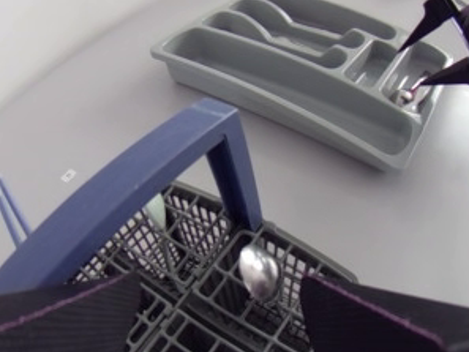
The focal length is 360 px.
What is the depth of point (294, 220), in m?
0.338
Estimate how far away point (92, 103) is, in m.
0.498
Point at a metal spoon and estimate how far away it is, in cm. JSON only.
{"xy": [256, 265], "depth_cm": 15.9}
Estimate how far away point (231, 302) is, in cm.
18.1
